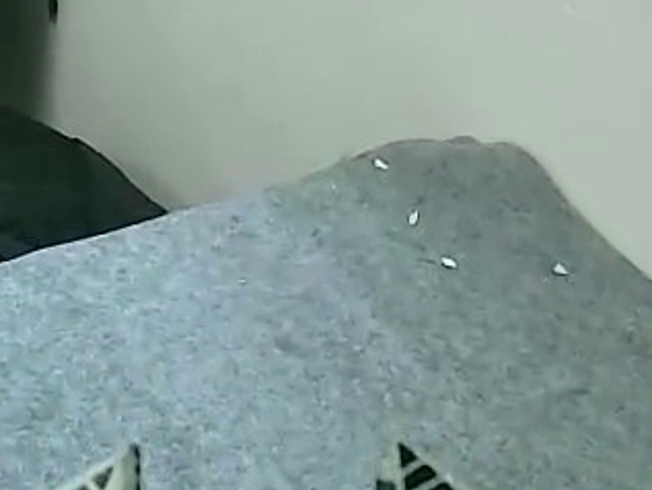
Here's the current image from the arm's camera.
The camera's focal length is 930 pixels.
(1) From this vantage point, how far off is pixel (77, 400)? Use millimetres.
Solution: That's 414mm.
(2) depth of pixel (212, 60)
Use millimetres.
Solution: I'd estimate 913mm.
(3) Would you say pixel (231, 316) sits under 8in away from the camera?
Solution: no
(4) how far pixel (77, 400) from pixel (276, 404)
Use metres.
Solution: Roughly 0.094m in a straight line.
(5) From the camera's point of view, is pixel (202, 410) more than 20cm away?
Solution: yes
